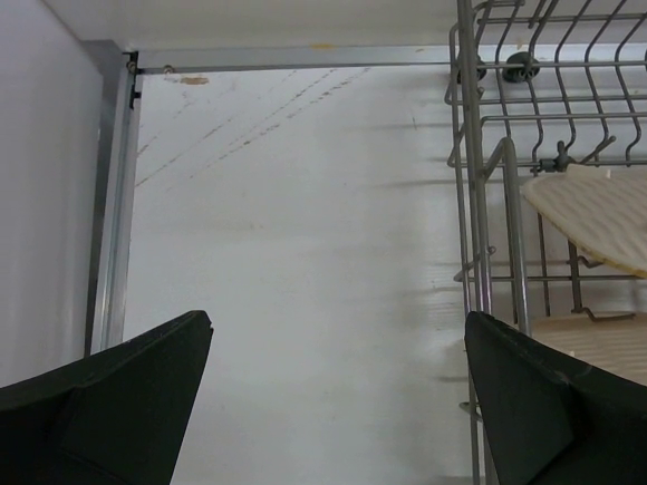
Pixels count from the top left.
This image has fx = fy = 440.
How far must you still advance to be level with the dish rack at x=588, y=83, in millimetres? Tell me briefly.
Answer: Roughly 334 mm.
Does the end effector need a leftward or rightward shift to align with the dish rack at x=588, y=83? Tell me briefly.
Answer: Should be right.
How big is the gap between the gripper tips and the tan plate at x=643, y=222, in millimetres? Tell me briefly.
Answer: approx 214 mm
